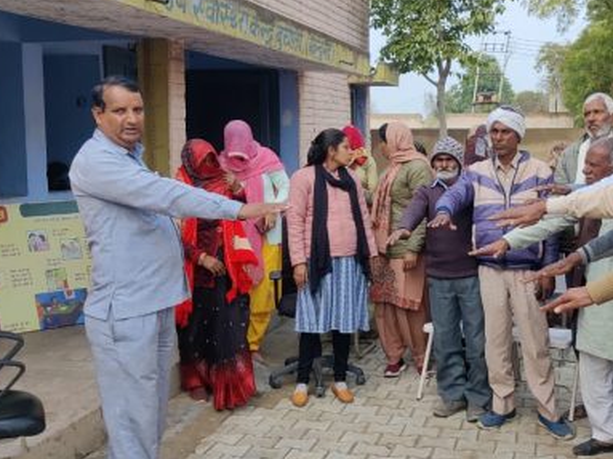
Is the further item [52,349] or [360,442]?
[52,349]

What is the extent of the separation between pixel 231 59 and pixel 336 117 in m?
3.33

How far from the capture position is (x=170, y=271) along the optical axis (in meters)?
3.59

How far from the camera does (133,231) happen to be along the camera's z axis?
3.48 meters

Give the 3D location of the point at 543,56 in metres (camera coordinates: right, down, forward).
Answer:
(13.75, -10.07, 48.02)

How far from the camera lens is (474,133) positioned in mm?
8163

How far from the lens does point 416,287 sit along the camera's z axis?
5988mm

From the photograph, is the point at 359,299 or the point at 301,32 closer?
the point at 359,299

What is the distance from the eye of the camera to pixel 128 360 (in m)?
3.49

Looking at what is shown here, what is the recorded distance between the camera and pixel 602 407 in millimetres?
4469

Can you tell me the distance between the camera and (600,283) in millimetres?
2702

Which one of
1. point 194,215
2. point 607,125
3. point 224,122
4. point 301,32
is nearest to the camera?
point 194,215

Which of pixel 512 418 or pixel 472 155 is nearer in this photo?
pixel 512 418

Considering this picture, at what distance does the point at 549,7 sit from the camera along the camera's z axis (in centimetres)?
2460

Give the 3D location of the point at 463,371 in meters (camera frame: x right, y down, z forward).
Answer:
(0.99, 0.90, 5.26)

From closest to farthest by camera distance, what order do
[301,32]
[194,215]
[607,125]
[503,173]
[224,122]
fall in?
1. [194,215]
2. [503,173]
3. [607,125]
4. [301,32]
5. [224,122]

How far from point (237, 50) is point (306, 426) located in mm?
3666

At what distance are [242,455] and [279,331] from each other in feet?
9.30

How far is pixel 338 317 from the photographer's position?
5.45 metres

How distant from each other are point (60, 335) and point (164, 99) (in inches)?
81.0

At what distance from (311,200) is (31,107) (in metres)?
2.64

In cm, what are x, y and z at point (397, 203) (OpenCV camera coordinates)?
(66, -19, 607)

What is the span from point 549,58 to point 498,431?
45508 mm
